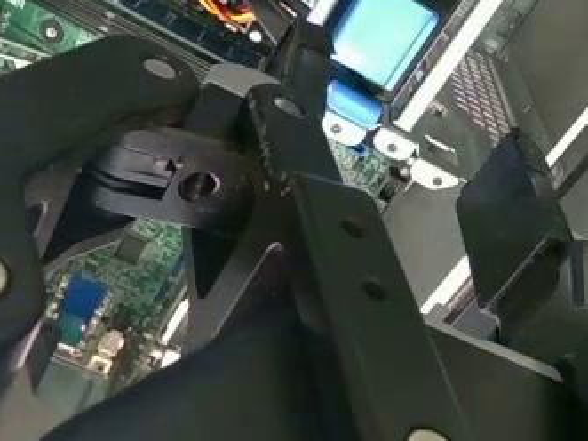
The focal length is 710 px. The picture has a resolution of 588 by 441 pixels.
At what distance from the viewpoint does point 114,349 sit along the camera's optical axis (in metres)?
0.440

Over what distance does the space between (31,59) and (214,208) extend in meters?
0.291

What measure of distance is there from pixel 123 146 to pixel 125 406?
4.1 centimetres

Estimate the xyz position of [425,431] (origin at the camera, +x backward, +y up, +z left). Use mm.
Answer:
(-66, -19, -12)

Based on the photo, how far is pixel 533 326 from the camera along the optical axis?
0.348ft

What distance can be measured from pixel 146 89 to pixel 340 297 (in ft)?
0.143

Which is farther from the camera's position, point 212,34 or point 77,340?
point 77,340

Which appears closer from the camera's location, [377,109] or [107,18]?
[377,109]

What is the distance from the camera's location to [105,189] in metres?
0.100

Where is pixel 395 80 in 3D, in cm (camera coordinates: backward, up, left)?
(-19.8, 4.0, -2.9)

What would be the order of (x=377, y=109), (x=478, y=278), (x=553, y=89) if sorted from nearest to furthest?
(x=478, y=278), (x=377, y=109), (x=553, y=89)

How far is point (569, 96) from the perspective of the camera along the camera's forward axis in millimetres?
248

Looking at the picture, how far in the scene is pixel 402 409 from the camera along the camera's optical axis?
6.7 centimetres

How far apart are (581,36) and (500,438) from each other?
22.5 cm

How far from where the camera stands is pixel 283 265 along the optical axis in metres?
0.090

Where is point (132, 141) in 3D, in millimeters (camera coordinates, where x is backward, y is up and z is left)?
(-97, 11, 22)

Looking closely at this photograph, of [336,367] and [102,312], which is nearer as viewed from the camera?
[336,367]

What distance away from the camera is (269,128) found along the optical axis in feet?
0.341

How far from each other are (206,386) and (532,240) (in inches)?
2.78

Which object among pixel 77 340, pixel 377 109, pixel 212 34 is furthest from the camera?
pixel 77 340

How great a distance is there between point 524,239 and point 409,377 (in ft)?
0.197

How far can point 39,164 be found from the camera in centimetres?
8.1

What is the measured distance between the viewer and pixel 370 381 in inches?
2.67
